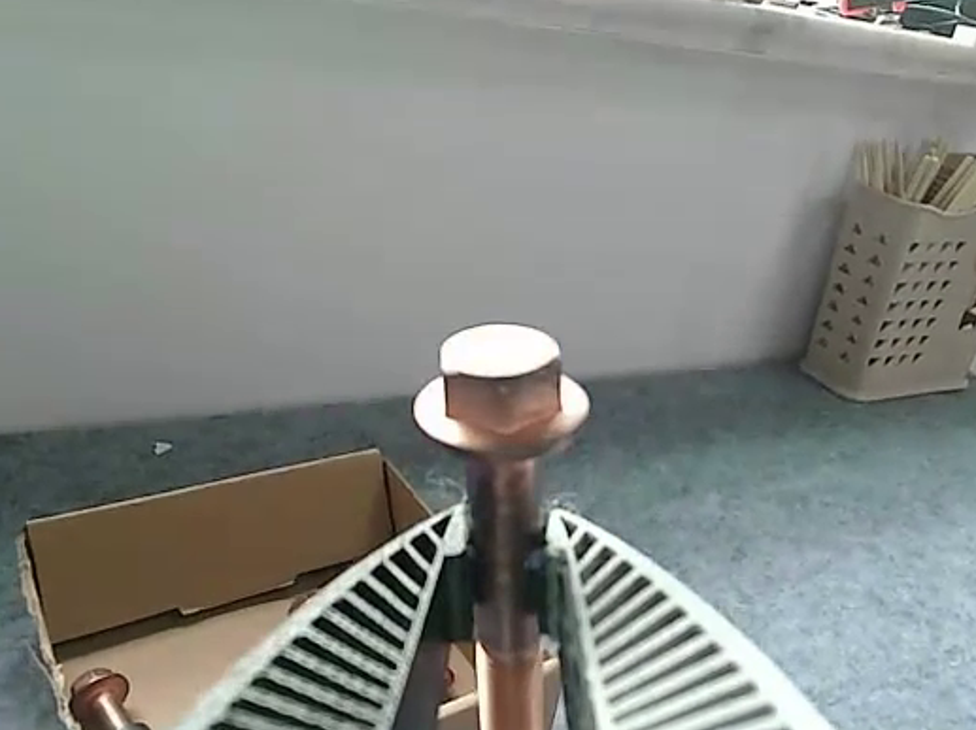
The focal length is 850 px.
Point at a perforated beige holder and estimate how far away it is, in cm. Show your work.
Location: (918, 276)
Edge pixels: (889, 397), (940, 211)
Span in pixels = √((940 - 889)² + (397 - 211)²) = 193 px
Physical span ≈ 15.2 cm
Depth = focal length × physical span / span in pixels = 850 × 15.2 / 193 = 66.9 cm
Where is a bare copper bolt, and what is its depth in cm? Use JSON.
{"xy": [100, 691], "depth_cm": 30.7}
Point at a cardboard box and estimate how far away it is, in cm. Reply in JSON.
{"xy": [159, 587], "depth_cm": 35.5}
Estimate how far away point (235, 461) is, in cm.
47.6
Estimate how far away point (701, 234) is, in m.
0.623
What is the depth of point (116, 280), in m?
0.458
